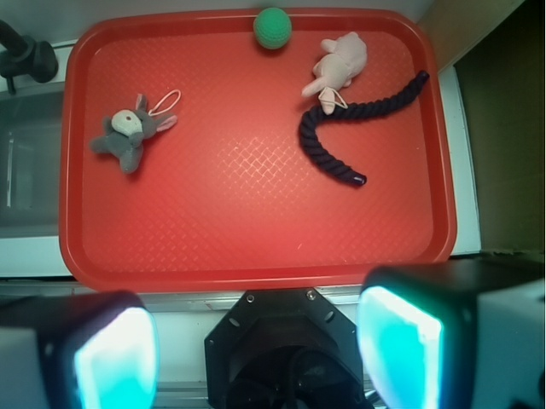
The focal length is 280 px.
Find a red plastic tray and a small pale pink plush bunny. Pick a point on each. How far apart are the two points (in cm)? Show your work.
Red plastic tray: pixel (256, 255), depth ~ 29.2 cm
Small pale pink plush bunny: pixel (339, 64), depth ~ 27.8 cm
Difference in the image plane ~ 21.1 cm
Depth difference = 29.2 - 27.8 = 1.4 cm
Total distance = sqrt(difference in the image plane**2 + depth difference**2) = sqrt(21.1**2 + 1.4**2) = 21.1 cm
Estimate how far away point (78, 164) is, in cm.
29.4
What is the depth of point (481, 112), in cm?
29.1
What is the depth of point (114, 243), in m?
0.290
